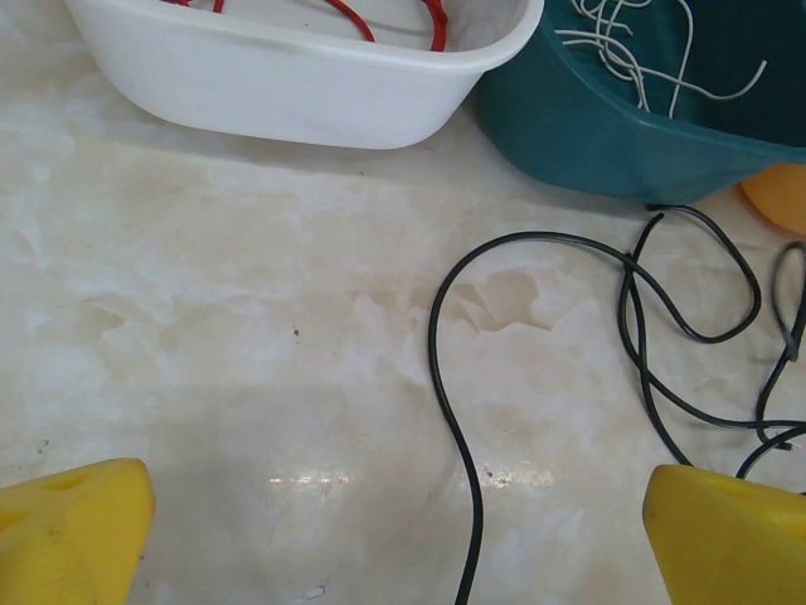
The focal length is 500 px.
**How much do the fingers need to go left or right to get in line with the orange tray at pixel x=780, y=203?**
right by 20.7cm

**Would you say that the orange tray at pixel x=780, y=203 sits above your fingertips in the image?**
yes

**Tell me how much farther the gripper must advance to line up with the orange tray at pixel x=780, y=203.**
19.6cm

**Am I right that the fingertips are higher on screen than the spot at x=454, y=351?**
no

